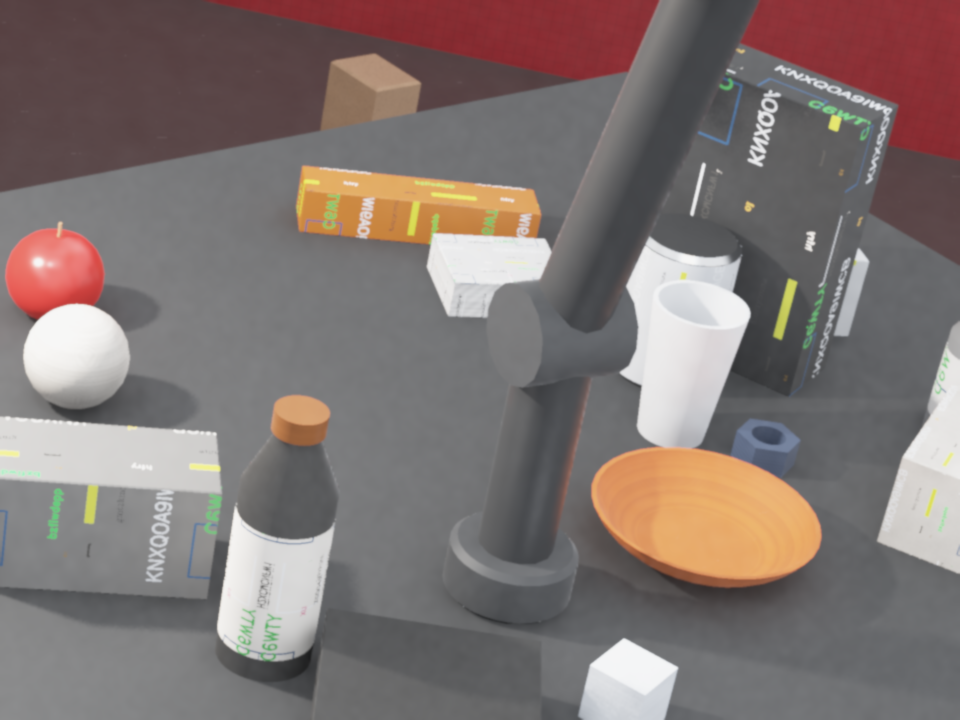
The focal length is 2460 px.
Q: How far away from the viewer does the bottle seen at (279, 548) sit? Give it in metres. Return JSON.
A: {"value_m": 1.33}
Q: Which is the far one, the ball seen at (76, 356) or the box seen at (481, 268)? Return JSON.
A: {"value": "box"}
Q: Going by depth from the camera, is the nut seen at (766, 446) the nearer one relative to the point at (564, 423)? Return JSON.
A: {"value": false}
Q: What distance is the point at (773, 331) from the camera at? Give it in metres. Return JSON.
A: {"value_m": 1.75}
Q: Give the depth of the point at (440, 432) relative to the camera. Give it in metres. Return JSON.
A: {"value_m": 1.64}
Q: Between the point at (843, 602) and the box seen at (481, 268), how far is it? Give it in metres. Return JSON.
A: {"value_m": 0.40}
